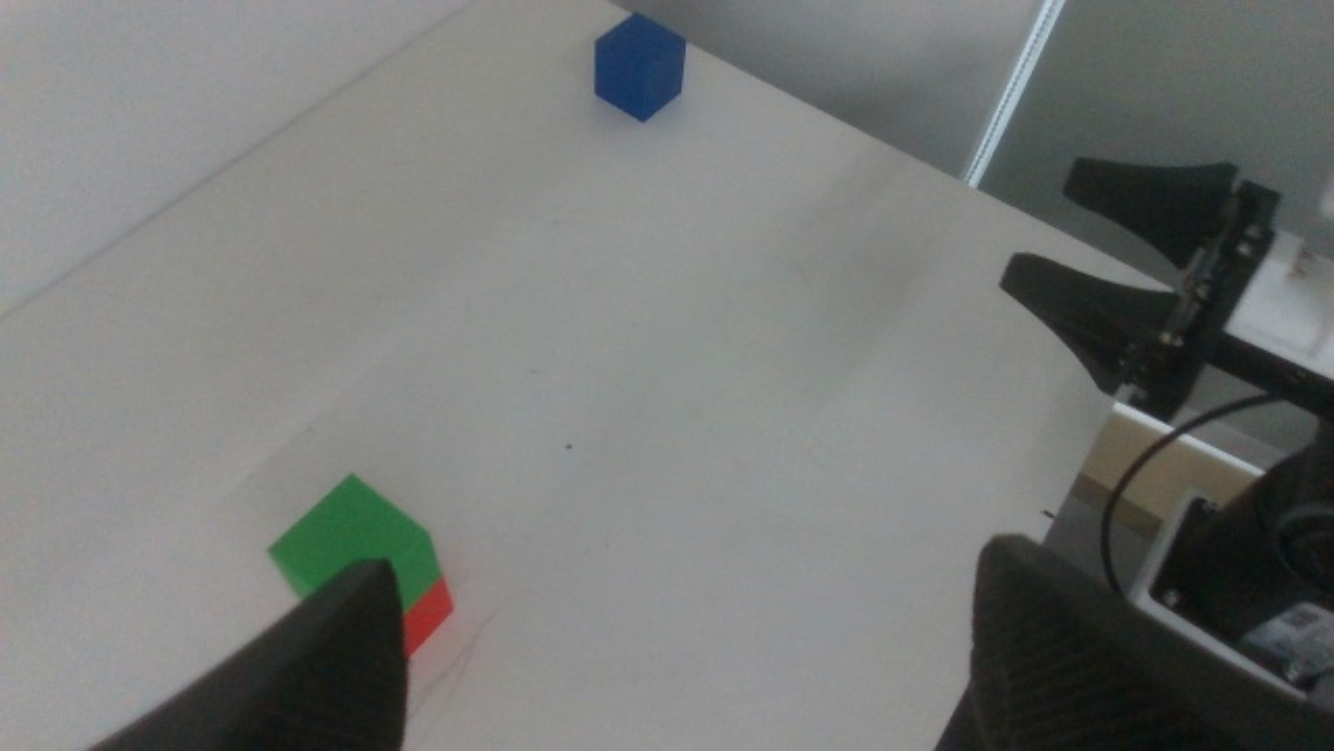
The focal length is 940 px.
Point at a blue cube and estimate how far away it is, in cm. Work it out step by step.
Position in the image: (640, 49)
Edge pixels: (596, 41), (681, 90)
Apparent size = √((681 - 596)² + (90 - 41)²) = 98 px
Actual size ≈ 7.8 cm
Distance from the camera = focal length × actual size / apparent size = 940 × 7.8 / 98 = 74.8 cm
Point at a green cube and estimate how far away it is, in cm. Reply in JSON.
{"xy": [355, 528], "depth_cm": 43.4}
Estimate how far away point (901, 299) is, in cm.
65.8
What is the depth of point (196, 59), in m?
0.639
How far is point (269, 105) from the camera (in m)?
0.709
